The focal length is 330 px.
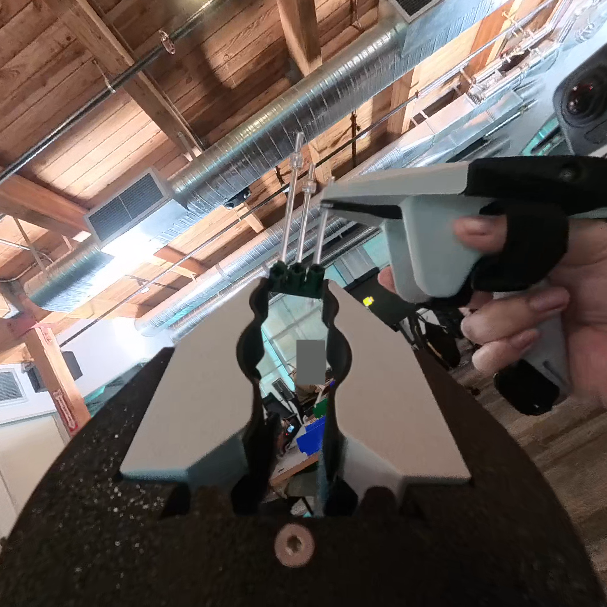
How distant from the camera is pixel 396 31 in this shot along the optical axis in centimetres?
244.5

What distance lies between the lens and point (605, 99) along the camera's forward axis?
0.608ft

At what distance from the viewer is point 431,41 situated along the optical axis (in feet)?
8.572

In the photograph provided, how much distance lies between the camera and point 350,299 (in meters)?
0.118

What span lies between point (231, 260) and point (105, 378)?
99.23 inches

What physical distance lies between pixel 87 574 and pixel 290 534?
0.029 metres

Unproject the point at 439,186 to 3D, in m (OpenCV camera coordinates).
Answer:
(0.059, -0.051, 0.151)

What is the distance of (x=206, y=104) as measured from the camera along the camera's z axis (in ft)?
9.737

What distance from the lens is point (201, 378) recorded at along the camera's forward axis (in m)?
0.082

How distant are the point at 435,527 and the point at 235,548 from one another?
0.032 meters

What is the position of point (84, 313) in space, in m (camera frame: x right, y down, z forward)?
(-2.887, 0.153, 4.204)

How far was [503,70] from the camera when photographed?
4807mm

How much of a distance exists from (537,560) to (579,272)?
0.147 metres

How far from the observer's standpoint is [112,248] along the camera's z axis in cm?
252.4

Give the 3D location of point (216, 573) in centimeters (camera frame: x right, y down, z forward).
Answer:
(-1.3, 3.8, 4.4)

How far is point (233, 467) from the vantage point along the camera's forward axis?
0.224 feet
